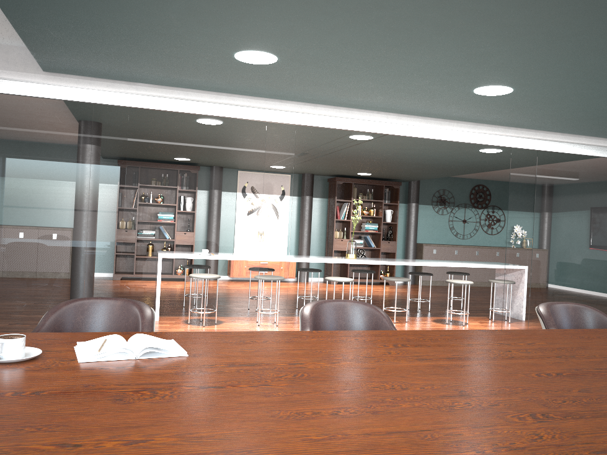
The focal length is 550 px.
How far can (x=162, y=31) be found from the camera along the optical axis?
2.80 metres

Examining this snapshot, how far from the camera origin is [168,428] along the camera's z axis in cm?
101

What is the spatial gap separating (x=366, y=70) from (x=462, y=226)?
873cm

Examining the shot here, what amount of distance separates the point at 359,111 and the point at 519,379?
128 inches

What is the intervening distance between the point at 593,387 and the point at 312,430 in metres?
0.84

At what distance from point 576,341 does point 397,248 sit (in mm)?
9063

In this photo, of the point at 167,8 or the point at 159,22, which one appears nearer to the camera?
the point at 167,8

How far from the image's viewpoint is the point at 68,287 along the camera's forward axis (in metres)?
3.93

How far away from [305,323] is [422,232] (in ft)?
30.5

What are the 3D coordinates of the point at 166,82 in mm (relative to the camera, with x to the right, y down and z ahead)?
(-963, -1017, 3867)

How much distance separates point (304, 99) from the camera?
416 centimetres

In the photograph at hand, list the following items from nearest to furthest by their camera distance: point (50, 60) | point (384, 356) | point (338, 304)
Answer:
point (384, 356)
point (338, 304)
point (50, 60)

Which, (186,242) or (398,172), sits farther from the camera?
(398,172)

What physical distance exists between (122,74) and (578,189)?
13.6 ft

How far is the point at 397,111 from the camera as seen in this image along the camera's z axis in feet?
14.5

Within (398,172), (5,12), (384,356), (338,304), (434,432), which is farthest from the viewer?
(398,172)

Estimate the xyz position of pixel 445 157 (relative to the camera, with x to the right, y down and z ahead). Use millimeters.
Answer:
(1806, -895, 6981)

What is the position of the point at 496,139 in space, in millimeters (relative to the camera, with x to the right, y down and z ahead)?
(1714, -785, 4875)

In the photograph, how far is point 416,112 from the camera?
4412 millimetres

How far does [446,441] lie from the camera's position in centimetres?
101

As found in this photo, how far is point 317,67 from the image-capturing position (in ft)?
10.8

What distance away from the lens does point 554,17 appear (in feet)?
7.72

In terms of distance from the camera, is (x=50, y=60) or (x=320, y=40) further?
(x=50, y=60)
